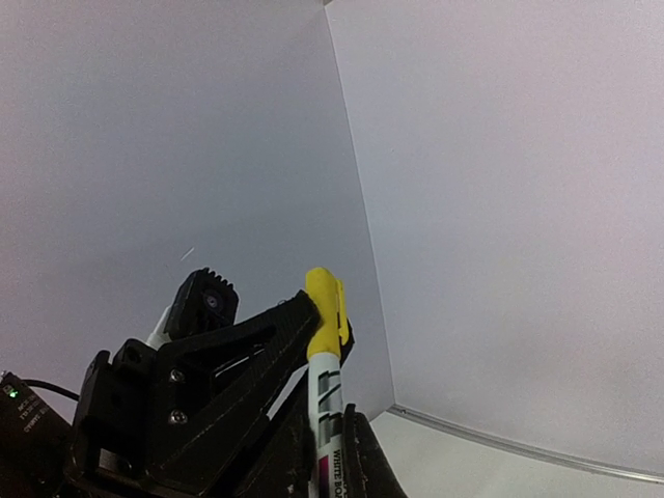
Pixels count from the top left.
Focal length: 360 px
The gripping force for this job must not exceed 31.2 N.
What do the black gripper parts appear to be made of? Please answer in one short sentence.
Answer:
The black gripper parts appear to be made of plastic.
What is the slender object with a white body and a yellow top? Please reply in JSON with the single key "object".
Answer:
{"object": "whiteboard marker"}
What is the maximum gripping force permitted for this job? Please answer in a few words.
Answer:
31.2 N
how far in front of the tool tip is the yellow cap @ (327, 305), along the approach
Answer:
about 4.8 centimetres
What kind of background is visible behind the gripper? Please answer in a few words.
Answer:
Plain, pale walls meeting at a corner
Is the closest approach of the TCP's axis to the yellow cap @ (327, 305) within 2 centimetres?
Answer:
yes
